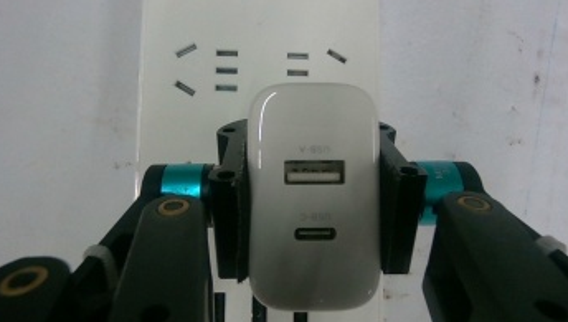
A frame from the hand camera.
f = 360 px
(1) So how far is the strip located at (258, 22) from the white USB charger located at (312, 195)? Give it in mm.
Solution: 72
(2) farther from camera: the white USB charger located at (312, 195) than the spot at (215, 119)? Write 1 for yes and 0 for no.
Solution: 0
(3) If you measured straight from the spot at (101, 70) to the spot at (567, 63) with a ruler, what would you get? Give it in mm.
Solution: 213
(4) How far is the strip located at (258, 22) from me, looking through this camera? Give it in mm.
Solution: 129
